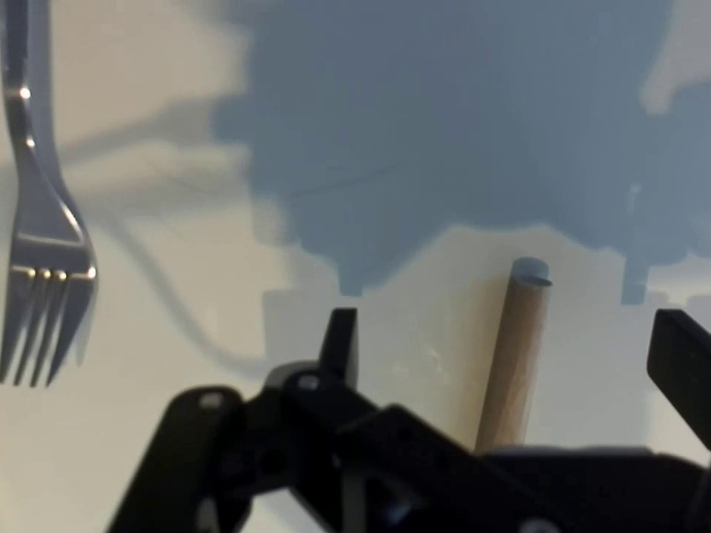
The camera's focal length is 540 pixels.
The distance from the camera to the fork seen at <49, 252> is 18.5 centimeters.
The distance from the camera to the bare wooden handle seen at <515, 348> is 17.5 centimeters.
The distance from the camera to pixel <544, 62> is 15.8 centimeters.
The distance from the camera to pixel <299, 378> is 11.6 centimeters.
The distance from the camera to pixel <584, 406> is 18.4 centimeters.
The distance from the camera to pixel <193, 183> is 17.8 centimeters.
